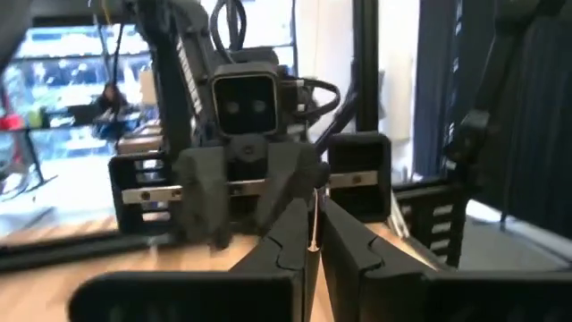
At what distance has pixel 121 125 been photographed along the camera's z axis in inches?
128.21

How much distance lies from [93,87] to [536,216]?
15.307 ft

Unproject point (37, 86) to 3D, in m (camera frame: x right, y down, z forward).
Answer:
(-3.110, -0.960, 3.550)

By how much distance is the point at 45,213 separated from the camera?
2.77m

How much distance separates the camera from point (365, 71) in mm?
523

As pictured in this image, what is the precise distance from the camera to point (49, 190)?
10.399 feet

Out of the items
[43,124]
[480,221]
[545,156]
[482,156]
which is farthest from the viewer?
[43,124]

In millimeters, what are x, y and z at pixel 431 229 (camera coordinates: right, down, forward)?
(316, 145, 635)

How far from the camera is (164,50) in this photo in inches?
12.79

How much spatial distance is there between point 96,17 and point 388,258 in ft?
15.02

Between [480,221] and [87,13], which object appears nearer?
[480,221]

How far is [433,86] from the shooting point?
8.478ft

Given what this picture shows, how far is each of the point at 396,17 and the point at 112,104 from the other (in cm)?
343.4

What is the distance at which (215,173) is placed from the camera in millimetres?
188

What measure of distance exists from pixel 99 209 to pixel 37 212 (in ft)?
2.15

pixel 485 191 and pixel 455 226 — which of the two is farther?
pixel 485 191

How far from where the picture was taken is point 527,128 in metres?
1.87
